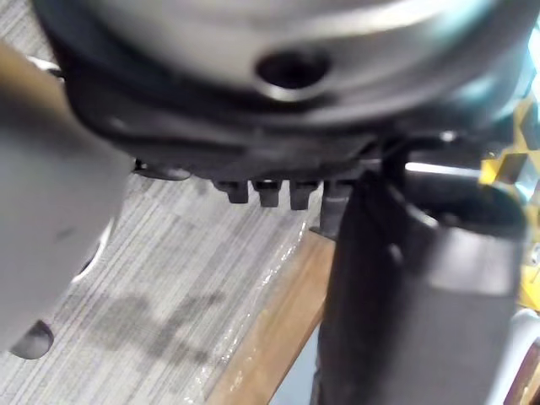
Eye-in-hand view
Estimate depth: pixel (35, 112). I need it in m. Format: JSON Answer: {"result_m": 0.092}
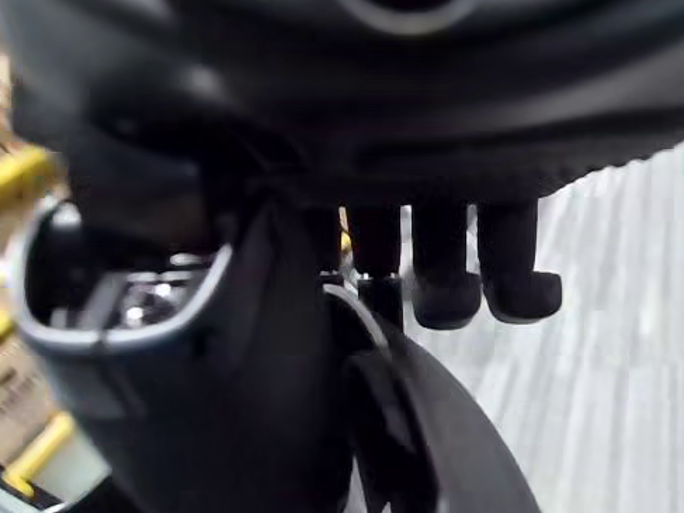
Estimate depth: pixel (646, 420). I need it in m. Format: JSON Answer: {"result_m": 0.697}
